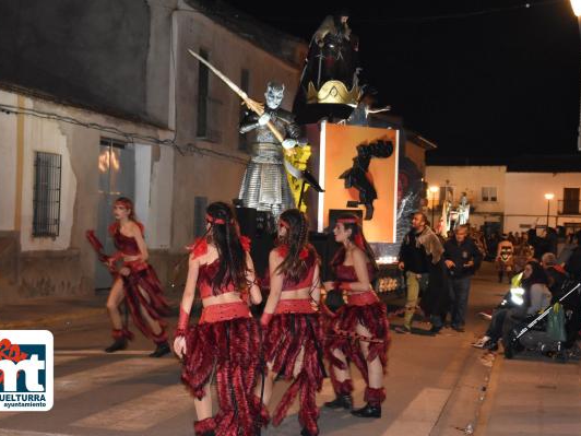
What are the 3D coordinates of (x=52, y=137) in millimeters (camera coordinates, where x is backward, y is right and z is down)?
(-17666, -4743, -1614)

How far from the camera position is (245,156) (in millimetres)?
28372

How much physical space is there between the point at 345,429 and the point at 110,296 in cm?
407

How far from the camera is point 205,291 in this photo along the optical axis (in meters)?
6.18

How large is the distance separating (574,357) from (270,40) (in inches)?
815

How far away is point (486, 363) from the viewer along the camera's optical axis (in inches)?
471

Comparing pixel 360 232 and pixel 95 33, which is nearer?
pixel 360 232

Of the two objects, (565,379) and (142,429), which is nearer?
(142,429)

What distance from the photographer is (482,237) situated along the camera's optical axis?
39567 mm

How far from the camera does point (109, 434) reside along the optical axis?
22.1 feet

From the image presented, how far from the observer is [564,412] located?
8610 millimetres

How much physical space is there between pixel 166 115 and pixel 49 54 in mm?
3267

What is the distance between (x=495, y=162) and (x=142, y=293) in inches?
2734

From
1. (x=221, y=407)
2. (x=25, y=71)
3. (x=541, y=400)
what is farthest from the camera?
(x=25, y=71)

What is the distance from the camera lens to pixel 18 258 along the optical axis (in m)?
16.7

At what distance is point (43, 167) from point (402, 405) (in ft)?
36.3

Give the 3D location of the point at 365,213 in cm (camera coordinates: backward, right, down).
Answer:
(-1589, 134, -8)

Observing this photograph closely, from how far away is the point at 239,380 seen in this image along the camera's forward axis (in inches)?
241

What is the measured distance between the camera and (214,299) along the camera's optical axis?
618 centimetres

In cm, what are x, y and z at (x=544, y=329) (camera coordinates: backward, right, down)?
(-1207, 343, 151)

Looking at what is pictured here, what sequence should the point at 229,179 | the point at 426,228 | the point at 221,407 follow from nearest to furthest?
the point at 221,407, the point at 426,228, the point at 229,179

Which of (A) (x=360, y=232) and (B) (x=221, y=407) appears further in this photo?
(A) (x=360, y=232)

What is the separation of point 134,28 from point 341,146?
9.13 m
